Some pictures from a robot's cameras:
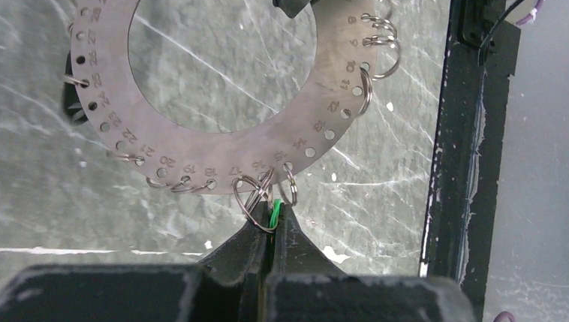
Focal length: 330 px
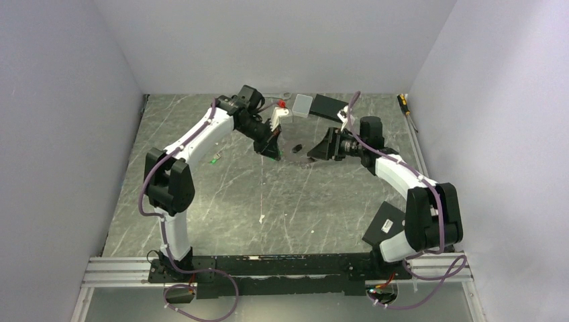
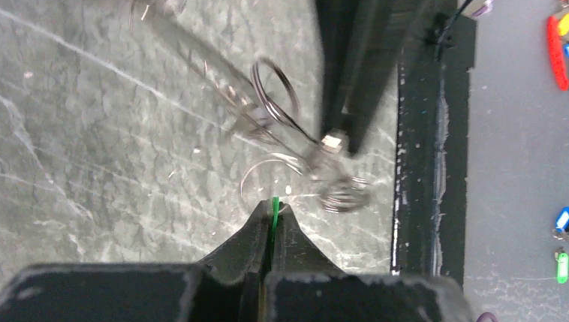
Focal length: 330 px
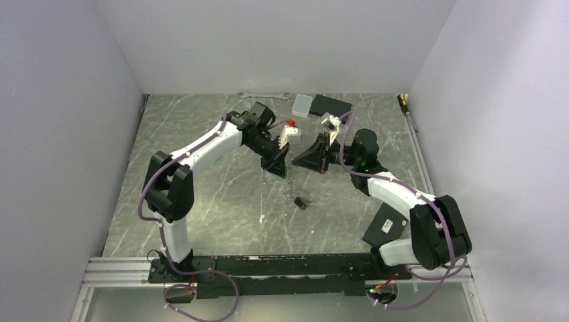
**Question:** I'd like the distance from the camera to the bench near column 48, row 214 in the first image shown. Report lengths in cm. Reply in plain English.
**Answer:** Close to 24.8cm.

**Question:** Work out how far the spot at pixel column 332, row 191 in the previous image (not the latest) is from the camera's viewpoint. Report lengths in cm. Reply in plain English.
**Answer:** Roughly 33.9cm from the viewpoint.

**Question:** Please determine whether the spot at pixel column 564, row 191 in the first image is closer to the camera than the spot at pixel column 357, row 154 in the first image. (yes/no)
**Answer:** no

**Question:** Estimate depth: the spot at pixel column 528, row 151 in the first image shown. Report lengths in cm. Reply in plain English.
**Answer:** I'd estimate 45.4cm.

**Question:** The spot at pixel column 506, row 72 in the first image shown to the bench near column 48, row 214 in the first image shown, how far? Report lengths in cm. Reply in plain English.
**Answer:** Looks like 54.0cm.

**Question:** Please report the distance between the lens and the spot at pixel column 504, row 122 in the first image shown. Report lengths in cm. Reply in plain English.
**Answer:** Maybe 43.3cm.

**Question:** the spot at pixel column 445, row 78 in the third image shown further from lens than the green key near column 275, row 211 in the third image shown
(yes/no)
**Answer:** yes

